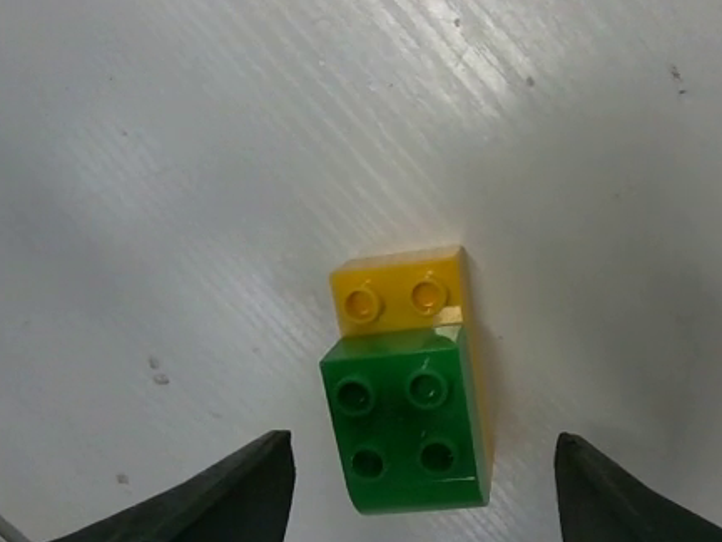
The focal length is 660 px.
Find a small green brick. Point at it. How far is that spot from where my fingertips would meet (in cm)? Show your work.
Where the fingertips would meet: at (421, 447), depth ≈ 14.9 cm
Small green brick: at (401, 397), depth ≈ 14.4 cm
Ahead = object depth − fingertip depth = 14.4 − 14.9 = -0.5 cm
Right of the fingertips ≈ -0.4 cm
Down from the fingertips ≈ -1.2 cm
Total distance = √(ahead² + right² + down²) = √((-0.5)² + (-0.4)² + (-1.2)²) = 1.4 cm
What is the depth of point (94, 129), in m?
0.170
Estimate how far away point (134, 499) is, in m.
0.207
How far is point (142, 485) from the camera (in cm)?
20.5
